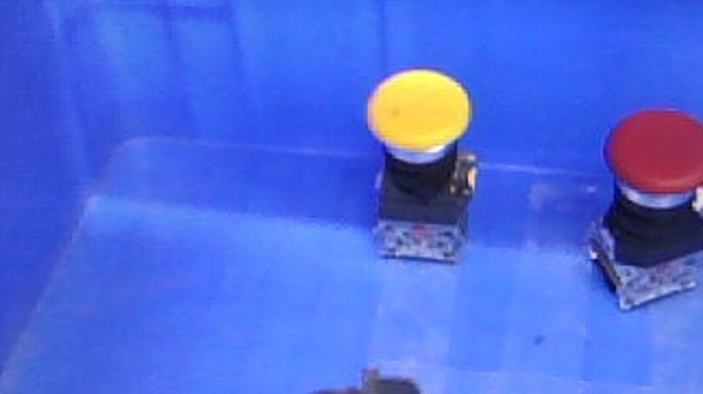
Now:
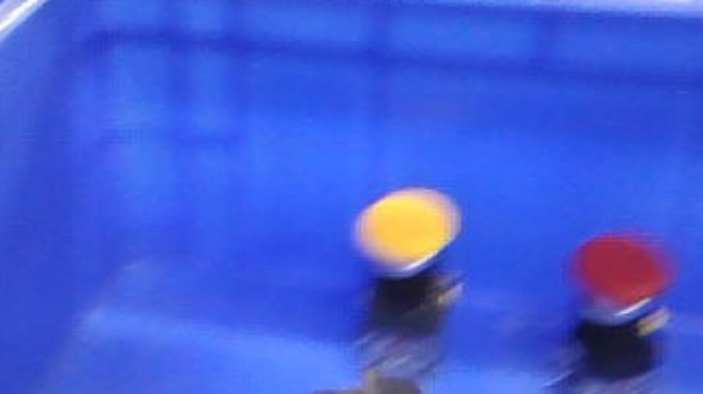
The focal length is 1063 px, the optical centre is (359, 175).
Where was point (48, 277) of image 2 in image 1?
[34, 178]
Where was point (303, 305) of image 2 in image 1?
[315, 183]
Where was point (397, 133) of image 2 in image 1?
out of view
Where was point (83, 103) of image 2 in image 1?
out of view
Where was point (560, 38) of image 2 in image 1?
out of view
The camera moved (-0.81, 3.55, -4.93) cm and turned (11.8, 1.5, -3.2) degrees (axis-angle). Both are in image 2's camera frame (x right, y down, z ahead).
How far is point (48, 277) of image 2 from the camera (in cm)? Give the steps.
Match in image 1: (34, 178)
Lens distortion: small
Without the rotation = (34, 178) rotated by (-11.8, -1.5, 3.2) degrees = (-10, 381)
Parallax in y = 381 − 277 = 104 px
Pixels from centre = 381 − 175 = 206 px
Depth = (focal length × move down − pixels from centre × move ahead) ÷ parallax = (1063 × 3.55 − 206 × (-4.93)) ÷ 104 = (3773.65 − (-1015.58)) ÷ 104 = 4789.23 ÷ 104 = 46.1 cm
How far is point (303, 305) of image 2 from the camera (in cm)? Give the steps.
Match in image 1: (315, 183)
Lens distortion: small
Without the rotation = (315, 183) rotated by (-11.8, -1.5, 3.2) degrees = (279, 402)
Parallax in y = 402 − 305 = 97 px
Pixels from centre = 402 − 175 = 227 px
Depth = (focal length × move down − pixels from centre × move ahead) ÷ parallax = (1063 × 3.55 − 227 × (-4.93)) ÷ 97 = (3773.65 − (-1119.11)) ÷ 97 = 4892.76 ÷ 97 = 50.4 cm
